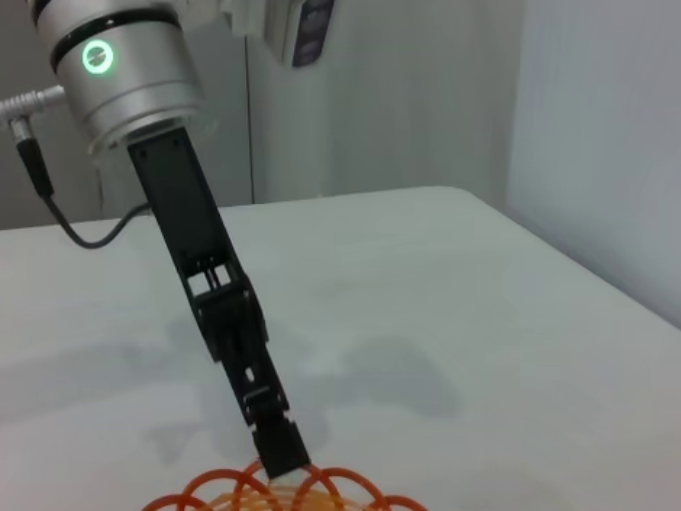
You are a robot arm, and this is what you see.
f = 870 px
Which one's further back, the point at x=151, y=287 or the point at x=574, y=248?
the point at x=574, y=248
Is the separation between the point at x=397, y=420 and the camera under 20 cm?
no
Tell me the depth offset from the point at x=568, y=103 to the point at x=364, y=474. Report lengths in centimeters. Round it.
-30 cm
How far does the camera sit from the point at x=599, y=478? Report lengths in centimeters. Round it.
46 cm
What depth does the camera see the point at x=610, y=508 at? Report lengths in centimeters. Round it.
44 cm
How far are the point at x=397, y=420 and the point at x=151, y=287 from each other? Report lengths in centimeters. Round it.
24 cm
